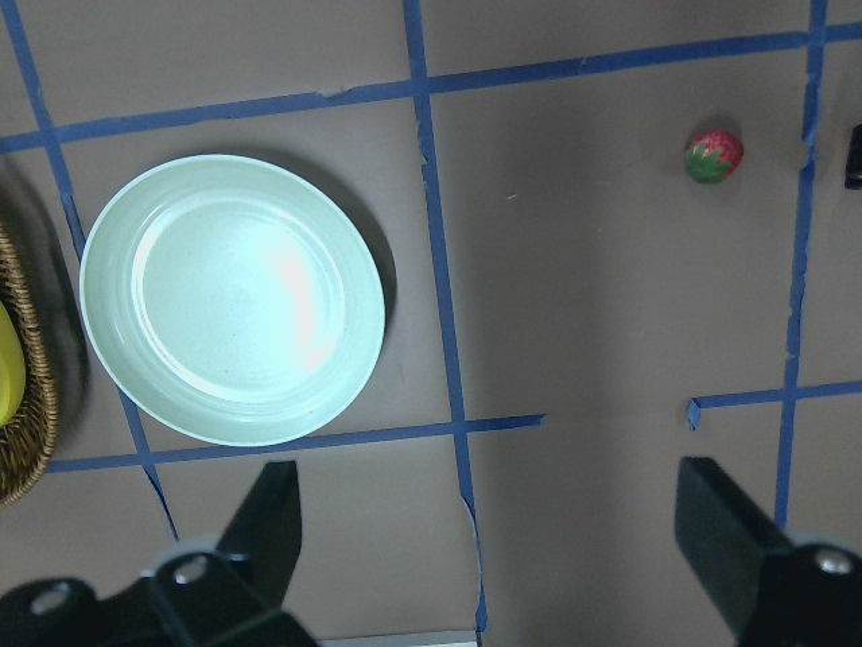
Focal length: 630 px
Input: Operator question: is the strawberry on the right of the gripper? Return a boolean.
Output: true
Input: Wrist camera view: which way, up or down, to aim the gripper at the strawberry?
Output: up
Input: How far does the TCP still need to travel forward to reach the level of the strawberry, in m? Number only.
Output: 0.238
